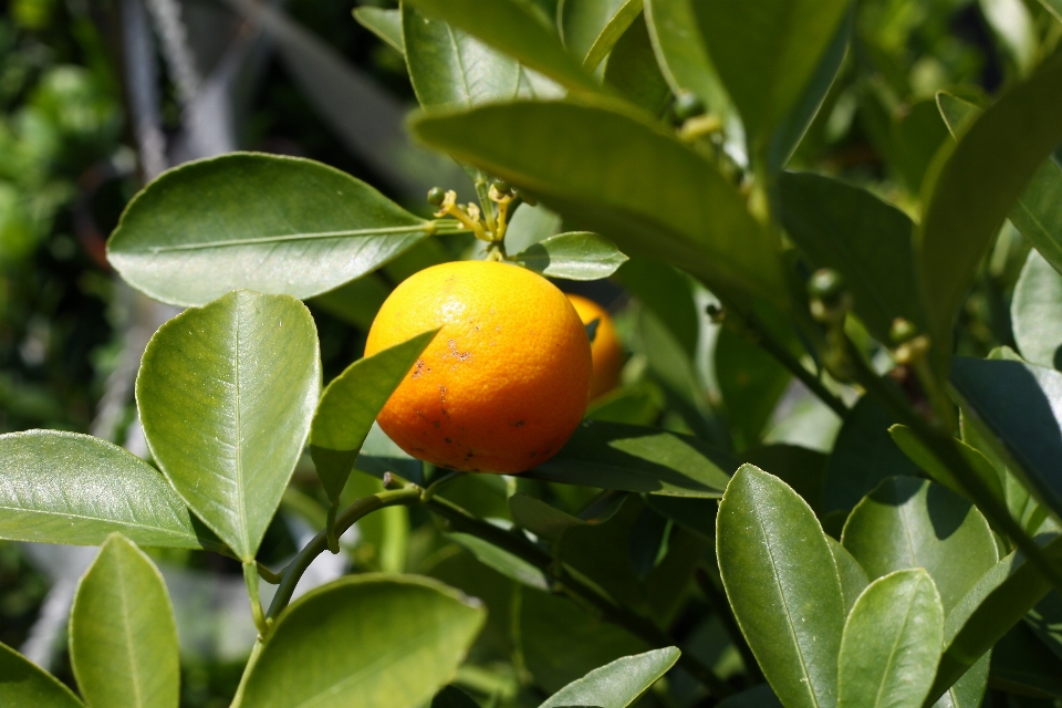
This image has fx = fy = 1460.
Between the orange fruit @ (x=485, y=367) and the green leaf @ (x=607, y=202), the nearer to the camera turns out to be the green leaf.
Of pixel (x=964, y=202) and pixel (x=131, y=487), the camera is farther from pixel (x=131, y=487).
The green leaf @ (x=607, y=202) and the orange fruit @ (x=485, y=367) are seven centimetres apart.
Of the two, pixel (x=565, y=358) and pixel (x=798, y=205), the one nearest the camera is pixel (x=798, y=205).
Measured point to point, pixel (x=565, y=358) and pixel (x=964, y=202) are nine centimetres apart.
The real-world distance between pixel (x=798, y=205) and pixel (x=131, y=487) is approximately thirteen centimetres.
